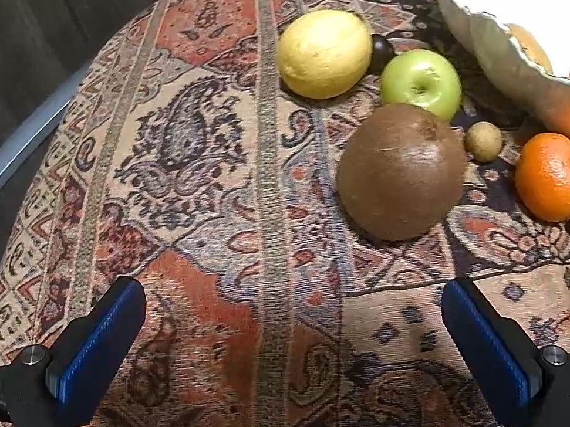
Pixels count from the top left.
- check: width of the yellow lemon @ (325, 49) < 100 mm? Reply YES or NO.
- YES
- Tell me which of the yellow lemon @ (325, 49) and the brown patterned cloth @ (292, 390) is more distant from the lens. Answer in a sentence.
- Given the yellow lemon @ (325, 49) and the brown patterned cloth @ (292, 390), the farther one from the lens is the yellow lemon.
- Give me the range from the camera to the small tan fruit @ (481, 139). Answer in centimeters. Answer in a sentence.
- From where the picture was taken, the small tan fruit @ (481, 139) is about 18.2 cm away.
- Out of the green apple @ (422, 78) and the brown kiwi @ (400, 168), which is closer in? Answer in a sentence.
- In the depth comparison of the green apple @ (422, 78) and the brown kiwi @ (400, 168), the closer one is the brown kiwi.
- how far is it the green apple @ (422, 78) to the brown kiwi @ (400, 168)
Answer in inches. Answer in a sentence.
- The distance from the green apple @ (422, 78) to the brown kiwi @ (400, 168) is 2.9 in.
